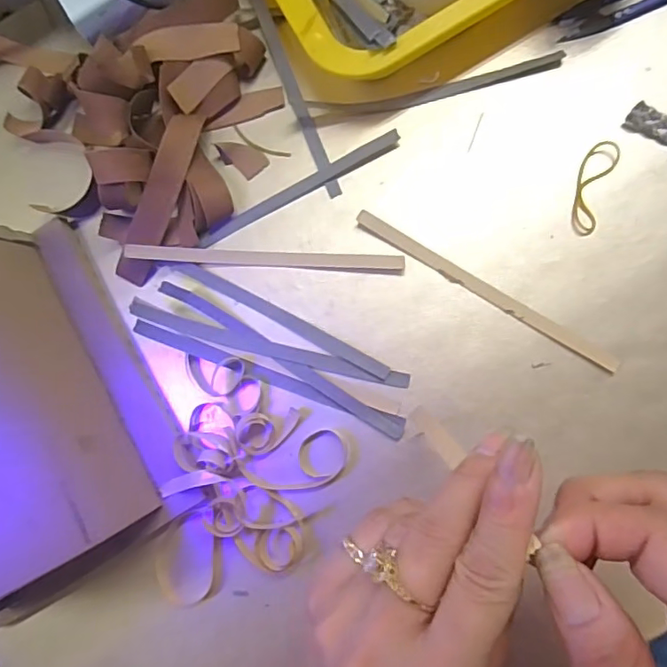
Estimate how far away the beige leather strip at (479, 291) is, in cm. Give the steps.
Edges: (357, 215), (617, 369)
Physical size ≈ 18.1 cm
Size in the image = √((617 - 357)² + (369 - 215)²) = 302 px
Focal length ≈ 540 px
Depth = focal length · physical size / size in the image = 540 · 18.1 / 302 = 32.4 cm
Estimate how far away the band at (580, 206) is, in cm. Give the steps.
Edges: (608, 140), (576, 234)
Physical size ≈ 5.9 cm
Size in the image = √((608 - 576)² + (234 - 140)²) = 99 px
Depth = focal length · physical size / size in the image = 540 · 5.9 / 99 = 32.2 cm
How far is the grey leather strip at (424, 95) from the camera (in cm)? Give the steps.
Edges: (313, 109), (564, 57)
Physical size ≈ 16.3 cm
Size in the image = √((564 - 313)² + (109 - 57)²) = 256 px
Depth = focal length · physical size / size in the image = 540 · 16.3 / 256 = 34.4 cm
